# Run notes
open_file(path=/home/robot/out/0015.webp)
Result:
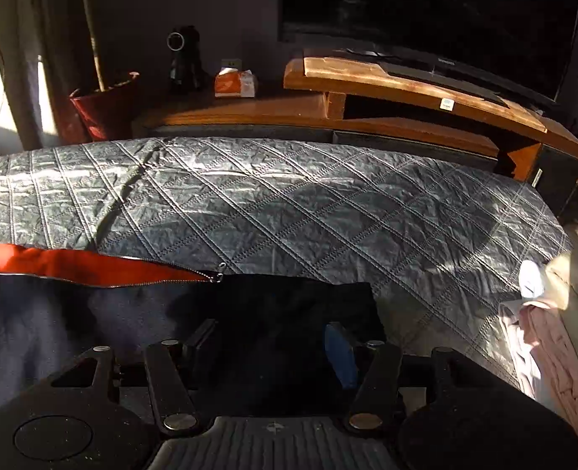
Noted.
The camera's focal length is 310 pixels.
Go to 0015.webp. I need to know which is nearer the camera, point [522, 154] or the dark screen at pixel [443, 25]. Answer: the dark screen at pixel [443, 25]
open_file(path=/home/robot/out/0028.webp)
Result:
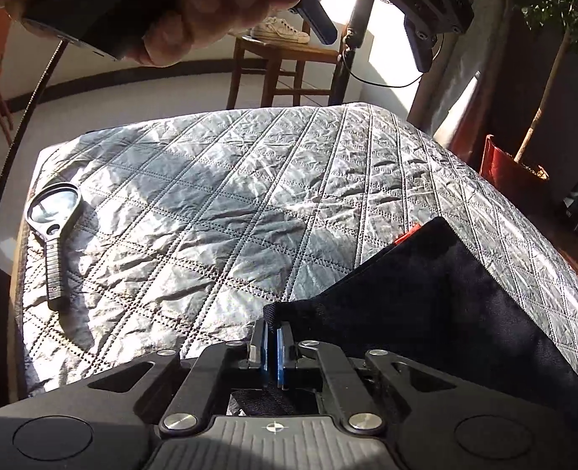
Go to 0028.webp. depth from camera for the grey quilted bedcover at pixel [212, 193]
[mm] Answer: 311 millimetres
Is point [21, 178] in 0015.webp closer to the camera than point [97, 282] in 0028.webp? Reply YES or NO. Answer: NO
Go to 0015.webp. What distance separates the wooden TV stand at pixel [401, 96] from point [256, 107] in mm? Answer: 412 millimetres
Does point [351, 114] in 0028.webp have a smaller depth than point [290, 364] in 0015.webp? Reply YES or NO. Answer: NO
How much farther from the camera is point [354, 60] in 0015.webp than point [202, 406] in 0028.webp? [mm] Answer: 803 millimetres
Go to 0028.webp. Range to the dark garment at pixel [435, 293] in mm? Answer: 243 millimetres
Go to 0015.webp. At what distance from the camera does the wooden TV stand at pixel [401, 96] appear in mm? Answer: 765 millimetres
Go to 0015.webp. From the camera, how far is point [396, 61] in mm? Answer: 862 millimetres
